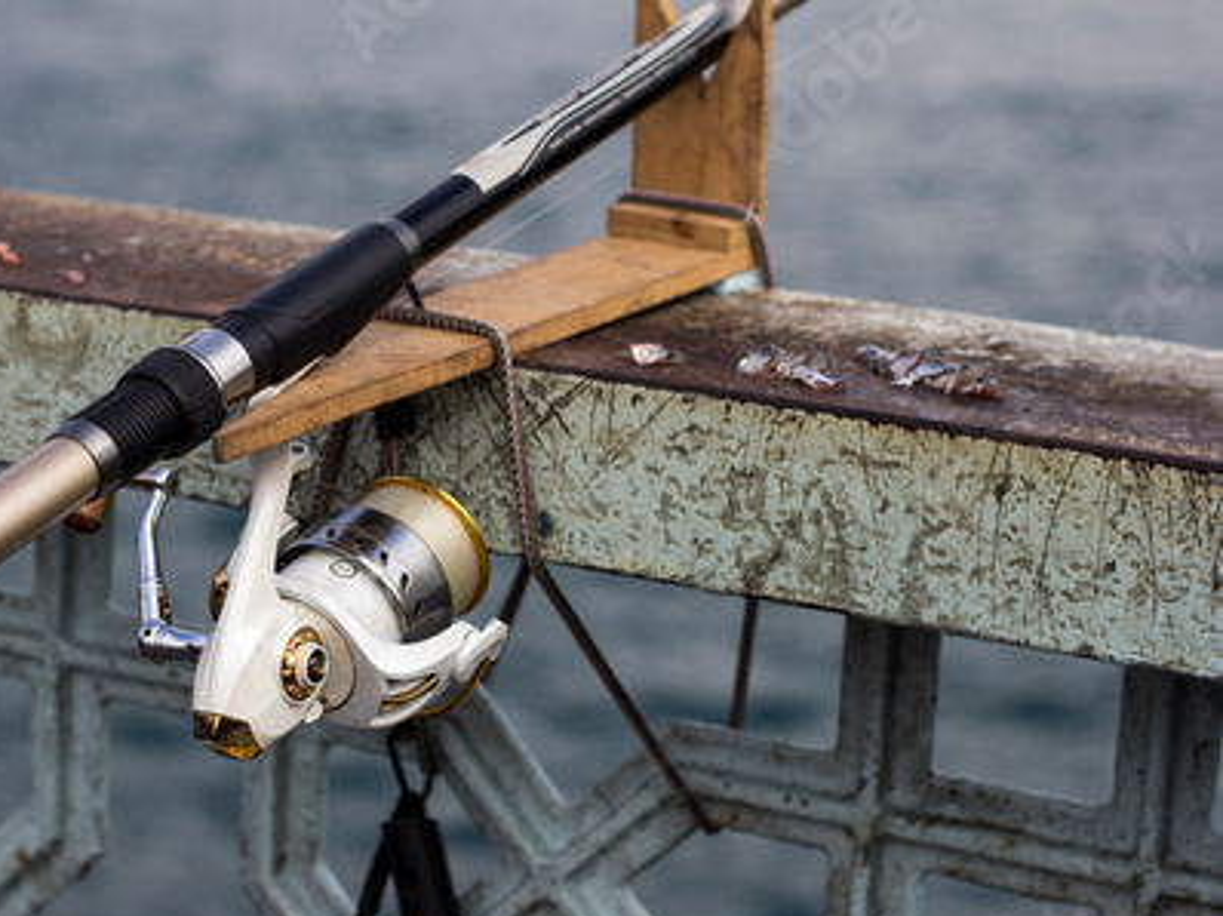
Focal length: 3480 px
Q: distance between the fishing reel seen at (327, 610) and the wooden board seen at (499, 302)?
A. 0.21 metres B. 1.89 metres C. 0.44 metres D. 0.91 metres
A. 0.21 metres
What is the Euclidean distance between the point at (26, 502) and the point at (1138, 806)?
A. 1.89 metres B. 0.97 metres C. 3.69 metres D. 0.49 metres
D. 0.49 metres
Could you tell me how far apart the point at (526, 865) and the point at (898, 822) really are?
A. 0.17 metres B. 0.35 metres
A. 0.17 metres
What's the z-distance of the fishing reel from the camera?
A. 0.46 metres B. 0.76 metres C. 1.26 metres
C. 1.26 metres
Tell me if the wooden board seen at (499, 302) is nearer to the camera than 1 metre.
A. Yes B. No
B. No
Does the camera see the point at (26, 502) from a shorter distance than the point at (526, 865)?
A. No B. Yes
B. Yes
